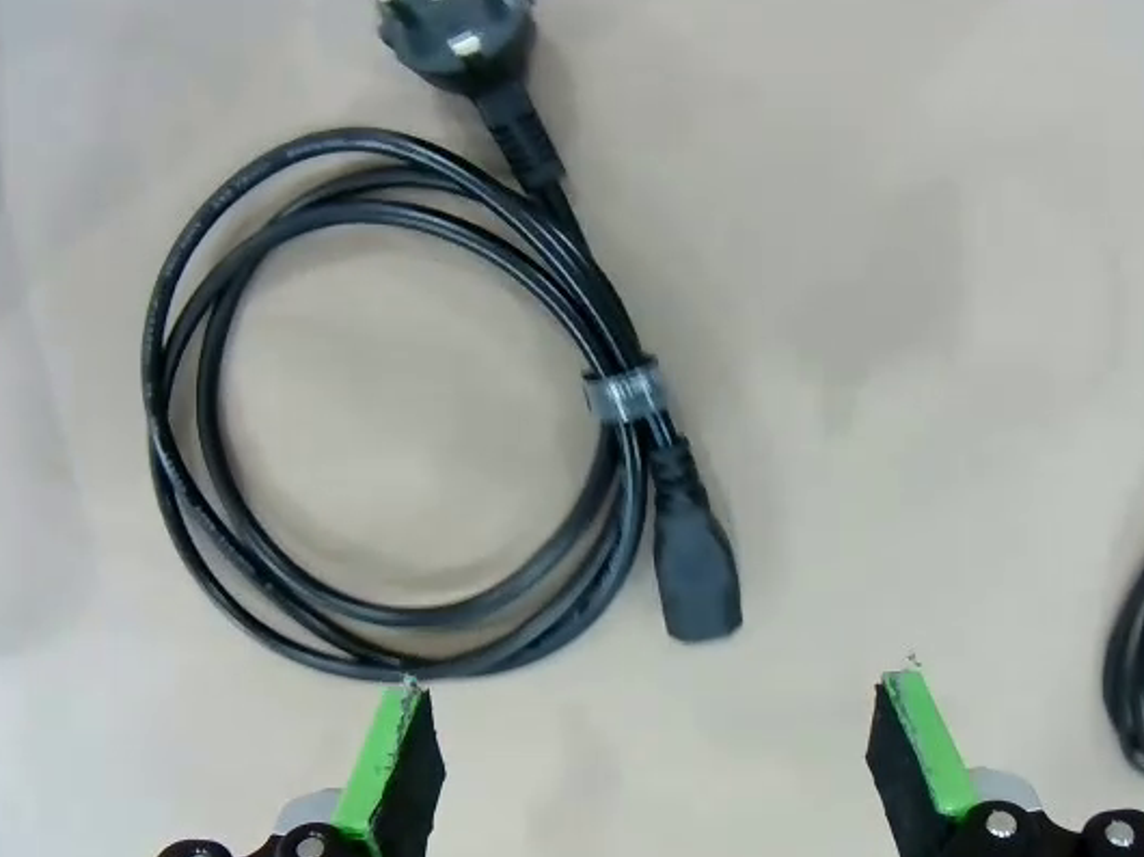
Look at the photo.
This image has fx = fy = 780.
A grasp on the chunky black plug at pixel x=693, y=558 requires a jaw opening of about 0.7 in.
